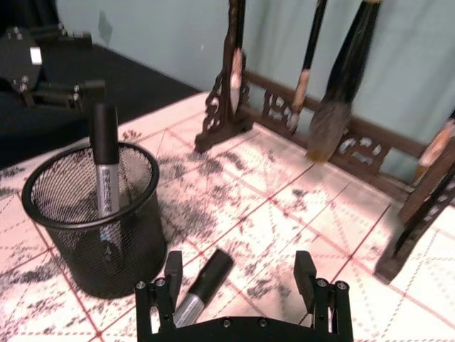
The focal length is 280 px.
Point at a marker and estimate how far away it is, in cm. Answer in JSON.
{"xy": [202, 284], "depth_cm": 22.4}
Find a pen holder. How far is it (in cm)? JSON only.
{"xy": [91, 236], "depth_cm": 17.7}
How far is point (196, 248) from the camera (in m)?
0.268
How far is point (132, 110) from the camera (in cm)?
46.6
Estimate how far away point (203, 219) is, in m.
0.294
